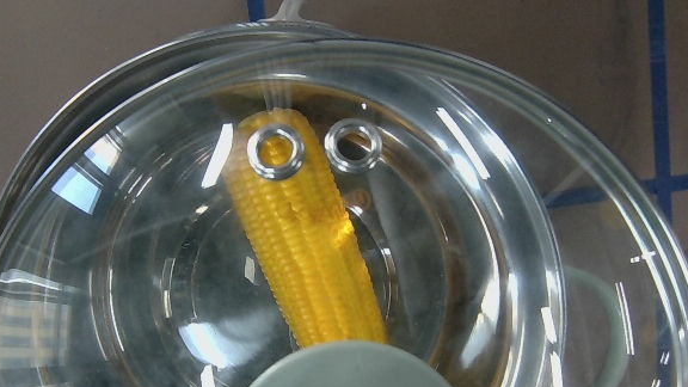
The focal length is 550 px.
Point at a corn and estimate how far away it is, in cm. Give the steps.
Pixel: (296, 223)
Endpoints: (256, 252), (348, 217)
Span in the image = sqrt((348 - 256)^2 + (252 - 217)^2) = 98 px
Actual span: about 4.8 cm
Distance from the camera = focal length * actual span / span in the image = 550 * 4.8 / 98 = 26.9 cm
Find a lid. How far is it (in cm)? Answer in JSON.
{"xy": [286, 198], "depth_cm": 25.3}
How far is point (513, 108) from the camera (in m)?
0.191
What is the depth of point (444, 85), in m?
0.201
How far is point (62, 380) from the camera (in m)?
0.248
